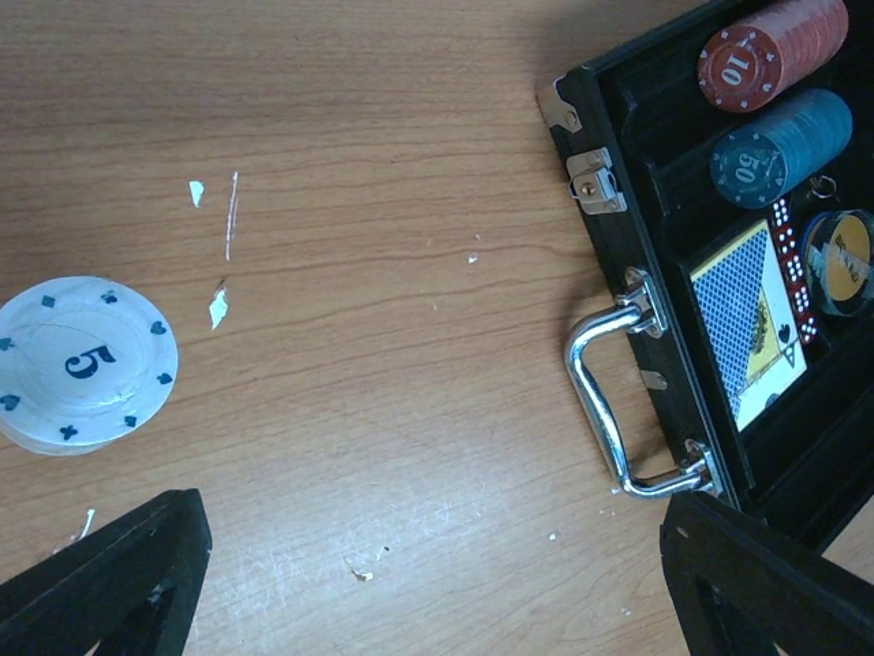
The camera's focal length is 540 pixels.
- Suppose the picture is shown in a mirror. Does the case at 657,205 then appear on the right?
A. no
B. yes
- A
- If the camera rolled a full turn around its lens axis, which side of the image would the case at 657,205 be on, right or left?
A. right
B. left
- A
